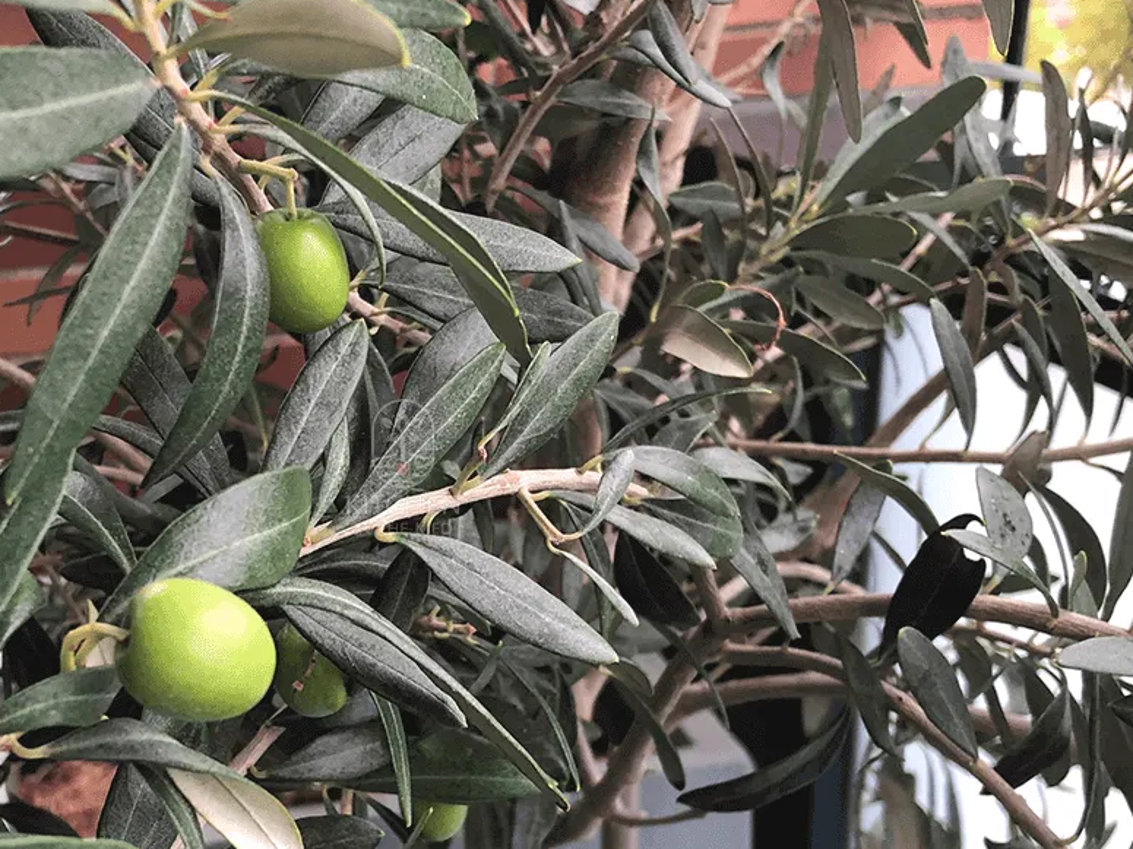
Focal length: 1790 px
[request] I'd like the distance from the camera to the spot at pixel <336, 744>.
A: 22.4 centimetres
B: 34.1 centimetres
[reply] B: 34.1 centimetres
[request] Which one is farther, camera-wise: the spot at pixel <298, 662> or the spot at pixel <358, 32>?
A: the spot at pixel <298, 662>
B: the spot at pixel <358, 32>
[reply] A: the spot at pixel <298, 662>
[request] Let me check the distance from the spot at pixel <246, 310> to the spot at pixel <336, 744>.
A: 14.5 centimetres
B: 21.1 centimetres
C: 9.9 centimetres
[reply] C: 9.9 centimetres
[request] How far away from the viewer does the spot at pixel <246, 310> sit?
A: 103.0 centimetres
B: 53.8 centimetres
C: 197.3 centimetres
D: 28.1 centimetres
[reply] D: 28.1 centimetres
[request] Please tell me the depth of the unripe green olive at pixel <196, 652> as seen from the camera.
A: 25.7 centimetres
B: 14.2 centimetres
C: 46.7 centimetres
D: 84.7 centimetres
[reply] A: 25.7 centimetres
[request] Determine the distance from the unripe green olive at pixel <196, 652> to the spot at pixel <298, 662>.
A: 62.1 centimetres
B: 31.1 centimetres
C: 15.5 centimetres
D: 7.8 centimetres
[reply] D: 7.8 centimetres
